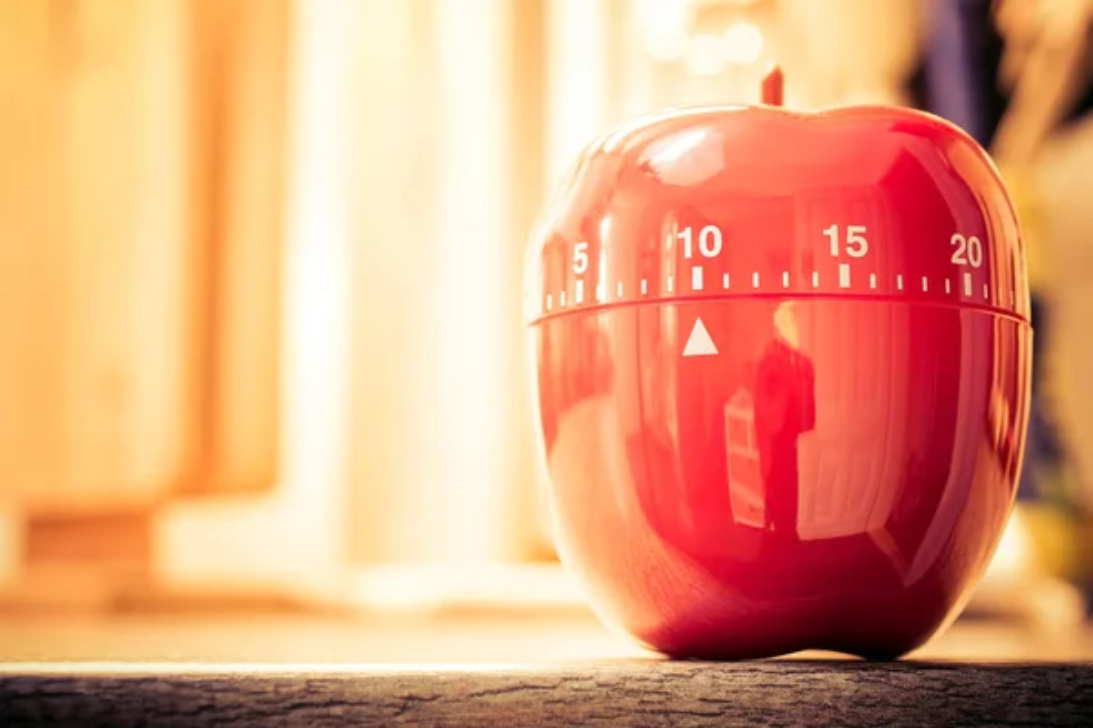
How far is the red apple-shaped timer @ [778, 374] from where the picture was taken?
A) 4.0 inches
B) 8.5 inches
B
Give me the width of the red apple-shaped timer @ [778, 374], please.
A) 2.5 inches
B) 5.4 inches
A
